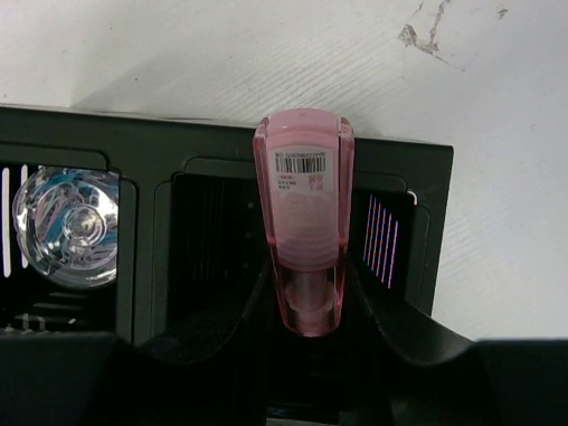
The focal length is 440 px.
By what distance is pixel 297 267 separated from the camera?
0.426 ft

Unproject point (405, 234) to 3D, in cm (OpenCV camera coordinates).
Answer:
(4.1, 0.7, 14.5)

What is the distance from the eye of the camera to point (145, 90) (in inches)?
10.24

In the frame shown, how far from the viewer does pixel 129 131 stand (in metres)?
0.135

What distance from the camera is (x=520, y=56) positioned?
0.801 feet

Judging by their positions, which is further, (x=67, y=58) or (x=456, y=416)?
(x=67, y=58)

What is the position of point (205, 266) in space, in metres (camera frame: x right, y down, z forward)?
(-0.032, 0.022, 0.181)

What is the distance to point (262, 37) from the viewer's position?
0.822 ft

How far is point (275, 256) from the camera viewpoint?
0.431 feet

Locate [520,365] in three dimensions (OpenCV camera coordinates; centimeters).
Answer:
(1.9, 1.2, 3.3)

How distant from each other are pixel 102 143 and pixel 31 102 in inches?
6.52

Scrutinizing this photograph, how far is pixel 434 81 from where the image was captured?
0.250 meters

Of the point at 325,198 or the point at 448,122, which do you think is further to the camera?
the point at 448,122

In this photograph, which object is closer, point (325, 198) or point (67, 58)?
point (325, 198)

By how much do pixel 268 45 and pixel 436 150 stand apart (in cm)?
15.3

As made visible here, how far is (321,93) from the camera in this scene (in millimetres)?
254

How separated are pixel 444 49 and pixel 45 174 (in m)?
0.217

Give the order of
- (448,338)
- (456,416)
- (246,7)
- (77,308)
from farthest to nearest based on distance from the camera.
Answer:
(246,7) > (77,308) > (448,338) > (456,416)

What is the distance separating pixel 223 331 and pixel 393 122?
0.204m

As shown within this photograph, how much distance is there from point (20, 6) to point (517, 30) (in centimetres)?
28.6

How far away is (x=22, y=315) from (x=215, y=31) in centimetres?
17.4

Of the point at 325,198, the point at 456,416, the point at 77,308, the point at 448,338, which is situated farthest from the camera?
the point at 77,308

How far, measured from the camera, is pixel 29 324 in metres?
0.195
